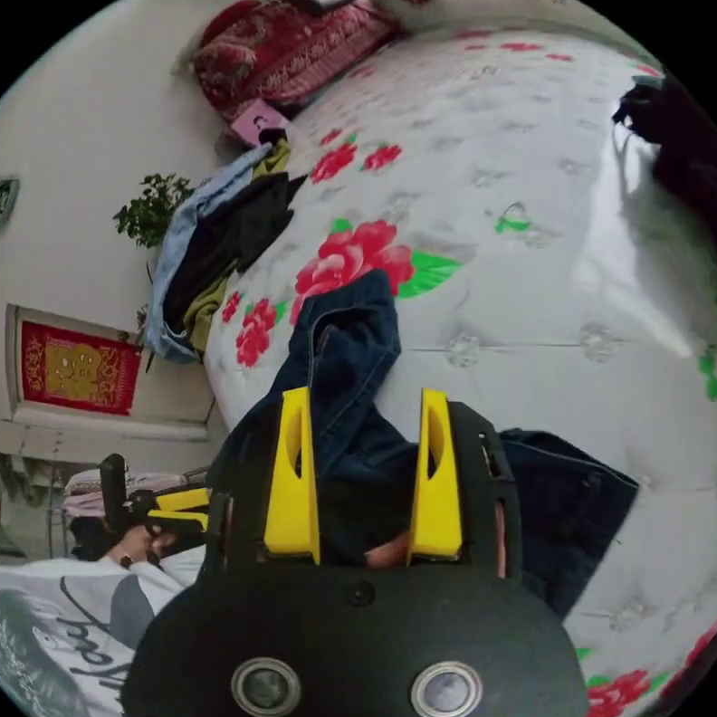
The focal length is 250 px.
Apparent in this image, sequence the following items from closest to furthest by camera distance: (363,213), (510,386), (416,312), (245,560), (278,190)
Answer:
1. (245,560)
2. (510,386)
3. (416,312)
4. (363,213)
5. (278,190)

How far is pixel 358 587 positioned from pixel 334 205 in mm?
507

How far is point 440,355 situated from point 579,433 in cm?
13.8

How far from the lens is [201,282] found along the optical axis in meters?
0.60

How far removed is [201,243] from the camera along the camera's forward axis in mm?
614

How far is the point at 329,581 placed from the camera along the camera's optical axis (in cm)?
4.0

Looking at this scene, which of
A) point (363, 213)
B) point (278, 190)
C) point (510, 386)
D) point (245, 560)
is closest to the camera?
point (245, 560)

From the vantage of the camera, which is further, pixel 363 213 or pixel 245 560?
pixel 363 213

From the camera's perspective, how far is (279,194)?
54.9cm

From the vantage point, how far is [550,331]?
181mm

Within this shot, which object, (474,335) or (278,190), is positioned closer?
(474,335)

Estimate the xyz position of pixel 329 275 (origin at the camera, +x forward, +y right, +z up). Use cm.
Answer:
(36.2, -4.2, 12.1)

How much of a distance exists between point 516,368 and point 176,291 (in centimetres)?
80.4

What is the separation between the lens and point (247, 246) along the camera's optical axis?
0.56 metres

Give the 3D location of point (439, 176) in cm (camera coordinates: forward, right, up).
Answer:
(30.6, 11.4, 26.0)

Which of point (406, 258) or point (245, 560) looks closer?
point (245, 560)

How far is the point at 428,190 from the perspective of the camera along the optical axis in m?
0.31

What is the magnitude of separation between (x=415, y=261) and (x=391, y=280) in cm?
3.5

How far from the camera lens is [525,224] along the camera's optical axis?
0.22m

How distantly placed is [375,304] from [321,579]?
25.6cm

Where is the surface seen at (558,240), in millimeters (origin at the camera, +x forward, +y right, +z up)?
(197, 197, 125)

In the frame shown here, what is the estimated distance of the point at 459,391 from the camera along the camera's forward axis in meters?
0.21

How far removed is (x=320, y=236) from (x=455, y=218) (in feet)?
0.75
